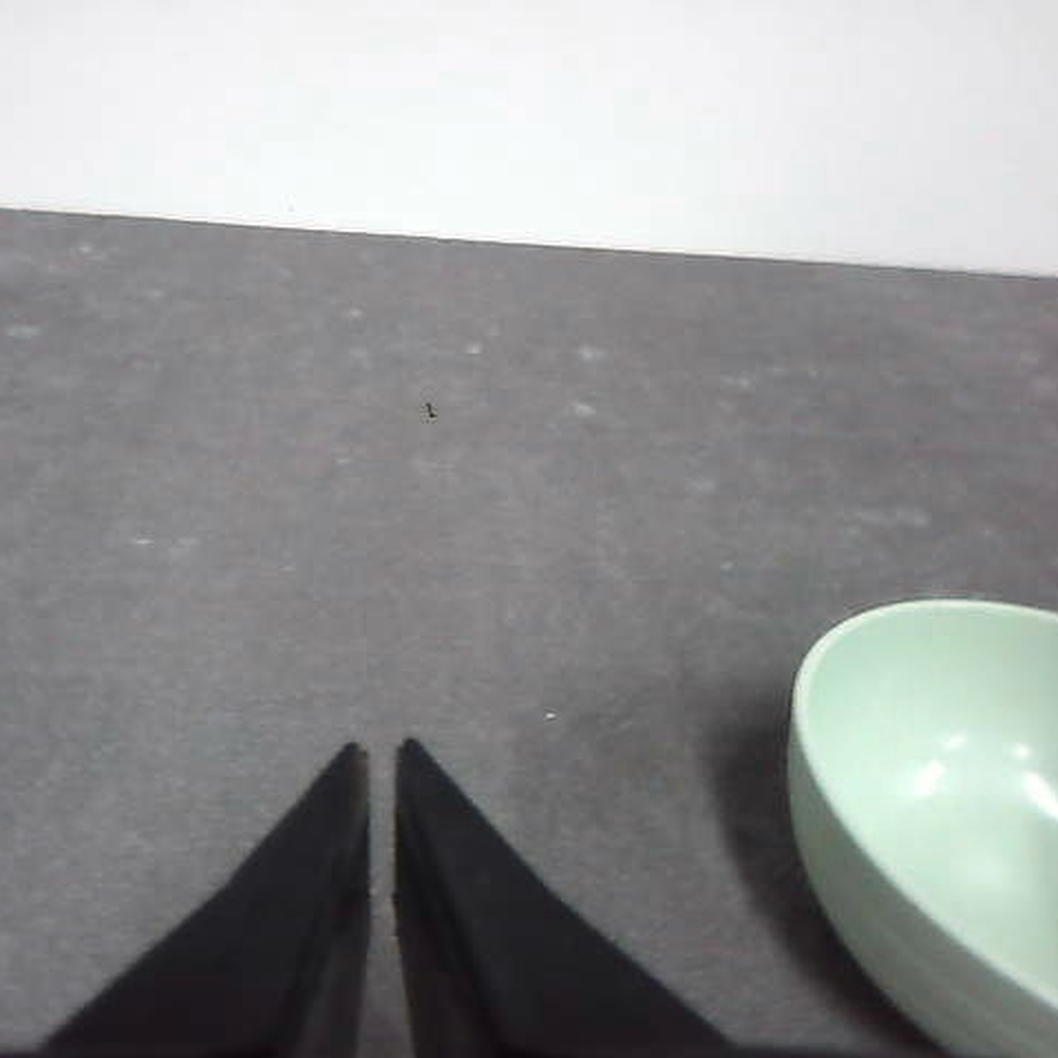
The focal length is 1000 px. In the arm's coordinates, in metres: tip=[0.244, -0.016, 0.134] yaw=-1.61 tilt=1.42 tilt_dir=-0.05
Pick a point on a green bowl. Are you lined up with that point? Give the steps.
Green bowl: at (946, 816)
Where the gripper would land if lowered vertically: below the picture
Offset right in the picture ≈ 0.158 m
Offset up in the picture ≈ 0.105 m
Picture right, in the arm's axes = (cos(yaw), sin(yaw)) = (cos(-1.61), sin(-1.61)) = (-0.039, -0.999)
Picture up, in the arm's axes = (-sin(yaw), cos(yaw)) = (0.999, -0.039)
Move = offset right × picture right + offset up × picture up = 0.158 × (-0.039, -0.999) + 0.105 × (0.999, -0.039) = (0.099, -0.162) m
Target = tip + move = (0.244, -0.016) + (0.099, -0.162) = (0.343, -0.178) m
Length of the move = √(0.099² + (-0.162)²) = 0.190 m
Lined up (within 0.02 m)? 0.190 ≥ 0.02, so no
